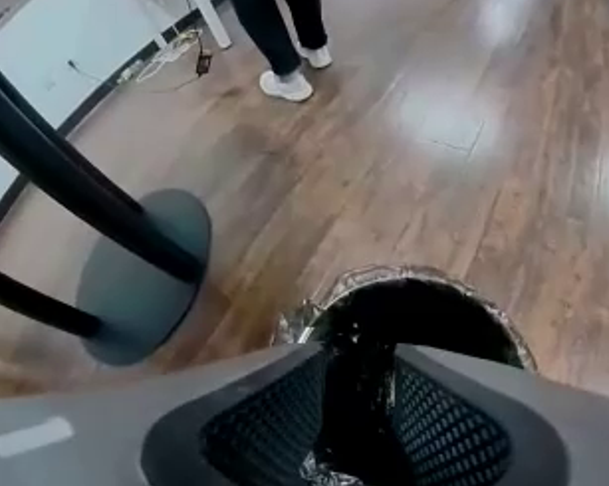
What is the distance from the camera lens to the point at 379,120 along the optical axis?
715 mm

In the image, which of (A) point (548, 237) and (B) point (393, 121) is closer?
(A) point (548, 237)

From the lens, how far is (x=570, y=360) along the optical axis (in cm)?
35.2

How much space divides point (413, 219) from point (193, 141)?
821mm

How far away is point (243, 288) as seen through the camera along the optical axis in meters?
0.659

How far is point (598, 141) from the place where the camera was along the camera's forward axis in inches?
17.27

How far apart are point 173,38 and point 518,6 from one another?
2.243 meters

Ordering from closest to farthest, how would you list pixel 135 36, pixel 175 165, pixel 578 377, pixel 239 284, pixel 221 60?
pixel 578 377
pixel 239 284
pixel 175 165
pixel 221 60
pixel 135 36

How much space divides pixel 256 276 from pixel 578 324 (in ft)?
2.040

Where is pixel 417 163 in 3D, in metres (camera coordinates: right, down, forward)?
(0.249, -0.176, 0.614)

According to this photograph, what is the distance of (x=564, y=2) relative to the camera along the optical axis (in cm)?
60.2

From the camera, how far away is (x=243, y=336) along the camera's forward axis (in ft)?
2.000

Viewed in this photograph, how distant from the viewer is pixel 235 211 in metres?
0.772

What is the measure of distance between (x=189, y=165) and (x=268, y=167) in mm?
329

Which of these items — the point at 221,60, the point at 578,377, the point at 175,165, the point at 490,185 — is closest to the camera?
the point at 578,377

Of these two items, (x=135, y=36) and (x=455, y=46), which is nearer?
(x=455, y=46)

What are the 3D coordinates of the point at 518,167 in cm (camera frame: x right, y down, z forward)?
(44.5, -15.2, 50.9)

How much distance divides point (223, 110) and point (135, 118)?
2.151 feet

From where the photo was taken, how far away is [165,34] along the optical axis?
186.9 centimetres

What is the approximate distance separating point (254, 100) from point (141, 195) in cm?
51.0

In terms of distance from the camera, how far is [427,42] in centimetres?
77.4

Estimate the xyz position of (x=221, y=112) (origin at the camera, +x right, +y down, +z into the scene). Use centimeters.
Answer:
(-31.9, -47.0, 103.9)

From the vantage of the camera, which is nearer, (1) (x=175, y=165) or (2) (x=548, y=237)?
(2) (x=548, y=237)
